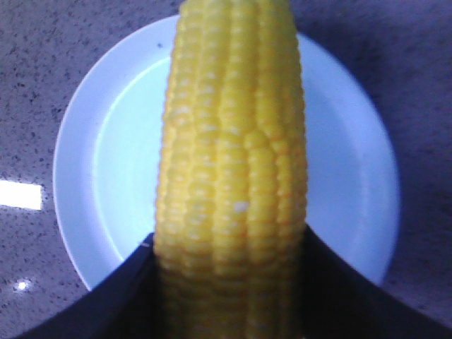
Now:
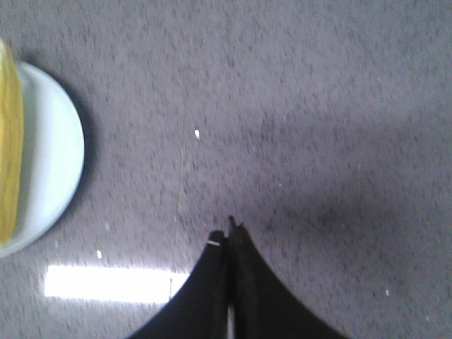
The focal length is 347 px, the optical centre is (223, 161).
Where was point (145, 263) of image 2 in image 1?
out of view
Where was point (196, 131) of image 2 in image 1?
out of view
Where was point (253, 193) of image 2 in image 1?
out of view
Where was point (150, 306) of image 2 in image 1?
out of view
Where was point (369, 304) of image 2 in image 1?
out of view
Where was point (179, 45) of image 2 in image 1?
out of view
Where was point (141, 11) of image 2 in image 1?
out of view
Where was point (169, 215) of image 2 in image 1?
out of view
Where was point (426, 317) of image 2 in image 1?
out of view
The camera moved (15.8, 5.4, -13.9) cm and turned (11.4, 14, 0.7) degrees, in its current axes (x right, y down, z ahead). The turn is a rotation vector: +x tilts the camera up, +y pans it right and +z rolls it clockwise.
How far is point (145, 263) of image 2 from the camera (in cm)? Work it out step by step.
In image 1: out of view, so can't triangulate
Depth by eye ≈ 30.9 cm
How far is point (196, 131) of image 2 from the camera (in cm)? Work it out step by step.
In image 1: out of view, so can't triangulate
Depth by eye ≈ 33.1 cm
